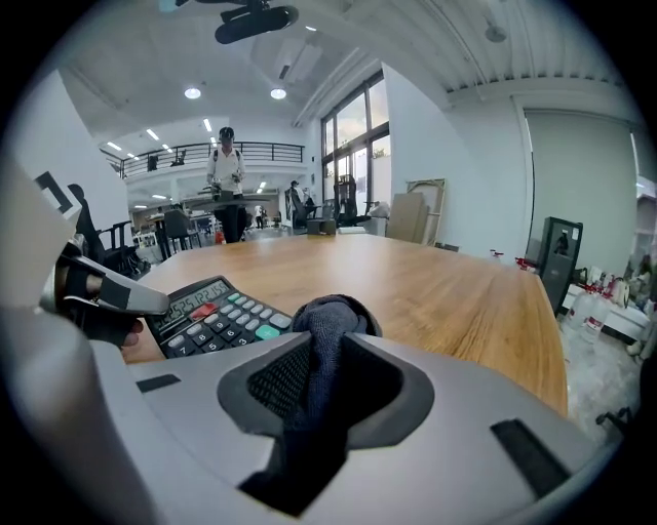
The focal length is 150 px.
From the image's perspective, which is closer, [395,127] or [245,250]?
[245,250]

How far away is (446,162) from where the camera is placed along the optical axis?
1.760 m

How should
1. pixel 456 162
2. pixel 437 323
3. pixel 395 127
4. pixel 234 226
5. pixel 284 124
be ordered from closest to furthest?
1. pixel 437 323
2. pixel 234 226
3. pixel 456 162
4. pixel 395 127
5. pixel 284 124

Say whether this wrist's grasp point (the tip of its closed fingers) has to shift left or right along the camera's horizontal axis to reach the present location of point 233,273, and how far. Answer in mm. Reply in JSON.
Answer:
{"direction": "left", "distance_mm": 224}

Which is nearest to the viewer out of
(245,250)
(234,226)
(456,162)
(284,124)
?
(245,250)

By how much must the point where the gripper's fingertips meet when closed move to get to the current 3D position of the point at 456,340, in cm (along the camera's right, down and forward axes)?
(15.0, 3.9, 2.6)

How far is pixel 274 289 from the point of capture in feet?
0.877

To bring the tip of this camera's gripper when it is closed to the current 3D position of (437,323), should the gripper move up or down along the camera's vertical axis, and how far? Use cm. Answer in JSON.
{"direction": "down", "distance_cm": 2.9}

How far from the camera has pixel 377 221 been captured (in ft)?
8.356

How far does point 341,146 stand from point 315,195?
1.853 metres

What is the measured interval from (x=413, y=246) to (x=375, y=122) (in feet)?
13.165

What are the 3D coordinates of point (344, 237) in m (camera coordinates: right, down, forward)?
(0.080, -0.112, 0.796)

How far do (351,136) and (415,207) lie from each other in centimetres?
303.8

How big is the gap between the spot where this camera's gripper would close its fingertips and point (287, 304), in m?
0.130

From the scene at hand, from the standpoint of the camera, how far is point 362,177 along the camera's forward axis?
11.952 feet

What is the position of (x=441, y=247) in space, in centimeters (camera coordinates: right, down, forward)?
(174.5, -17.5, 208.2)

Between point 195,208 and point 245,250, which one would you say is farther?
point 195,208

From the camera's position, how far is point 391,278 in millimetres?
304

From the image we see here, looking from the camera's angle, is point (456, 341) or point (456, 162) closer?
point (456, 341)

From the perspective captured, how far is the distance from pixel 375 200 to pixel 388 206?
632 mm

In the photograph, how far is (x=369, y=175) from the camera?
3421mm

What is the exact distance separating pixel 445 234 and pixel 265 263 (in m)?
2.540

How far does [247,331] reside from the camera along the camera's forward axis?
5.09 inches

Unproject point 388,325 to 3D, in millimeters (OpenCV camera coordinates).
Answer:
(72, 81, 172)

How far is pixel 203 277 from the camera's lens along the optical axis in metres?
0.317

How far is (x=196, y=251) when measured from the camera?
57.6cm

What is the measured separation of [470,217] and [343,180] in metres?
1.977
